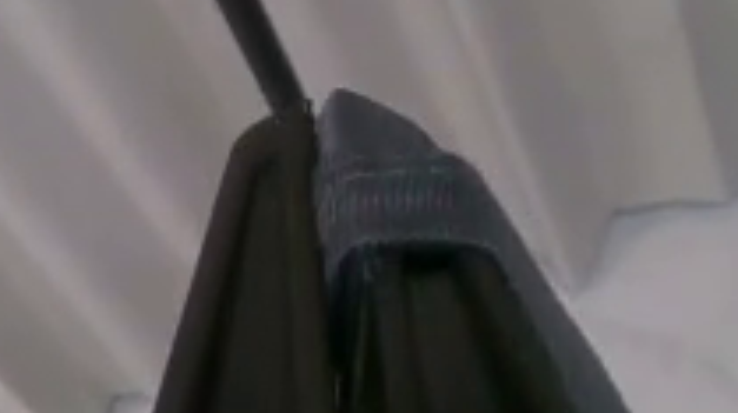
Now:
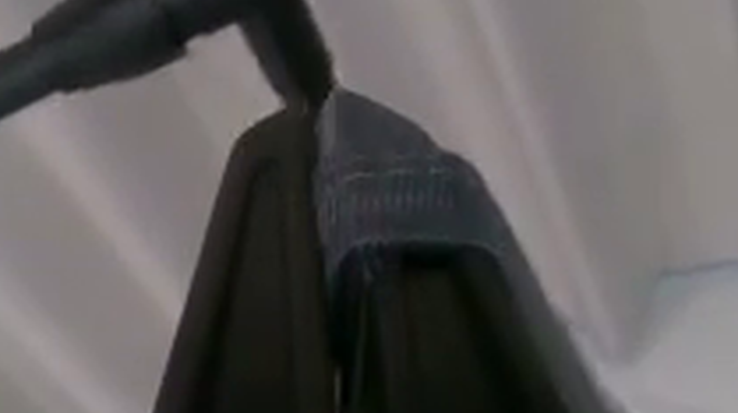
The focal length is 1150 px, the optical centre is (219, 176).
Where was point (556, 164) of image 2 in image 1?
[510, 96]
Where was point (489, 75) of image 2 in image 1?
[446, 12]
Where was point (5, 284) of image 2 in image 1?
[13, 194]
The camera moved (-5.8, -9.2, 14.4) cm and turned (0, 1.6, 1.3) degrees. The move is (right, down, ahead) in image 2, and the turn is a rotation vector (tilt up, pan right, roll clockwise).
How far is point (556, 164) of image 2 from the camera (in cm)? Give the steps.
In image 1: (510, 96)
Lens distortion: small
With the camera's turn undone = (510, 96) rotated by (0, -1.6, -1.3) degrees = (474, 90)
Parallax in x = 474 - 556 = -82 px
Pixels from centre = 474 - 219 = 255 px
Depth = (focal length · move right - pixels from centre · move ahead) / parallax = (1150 · (-5.8) - 255 · 14.4) / (-82) = (-6670 - 3672) / (-82) = -10342 / (-82) = 126.1 cm
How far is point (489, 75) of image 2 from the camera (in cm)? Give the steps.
In image 1: (446, 12)
Lens distortion: small
With the camera's turn undone = (446, 12) rotated by (0, -1.6, -1.3) degrees = (409, 8)
Parallax in x = 409 - 489 = -80 px
Pixels from centre = 409 - 219 = 190 px
Depth = (focal length · move right - pixels from centre · move ahead) / parallax = (1150 · (-5.8) - 190 · 14.4) / (-80) = (-6670 - 2736) / (-80) = -9406 / (-80) = 117.6 cm
